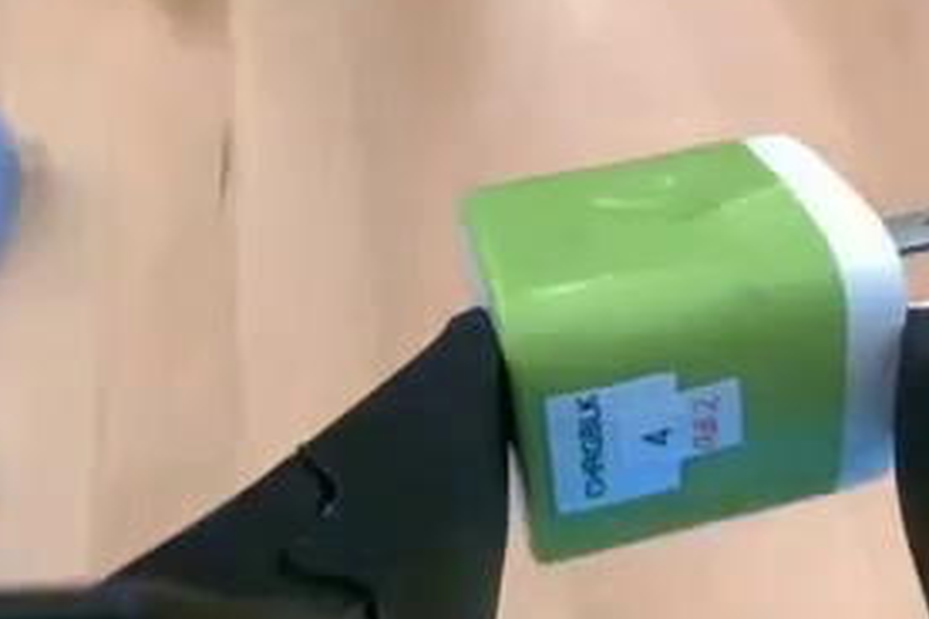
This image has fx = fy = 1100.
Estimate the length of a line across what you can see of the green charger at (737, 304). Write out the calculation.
Actual size ≈ 3.7 cm
Endpoints: (703, 146), (781, 507)
Size in the image = sqrt((781 - 703)^2 + (507 - 146)^2) = 369 px
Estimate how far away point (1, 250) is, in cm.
39.5
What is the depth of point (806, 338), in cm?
9.9
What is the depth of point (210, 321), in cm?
38.1
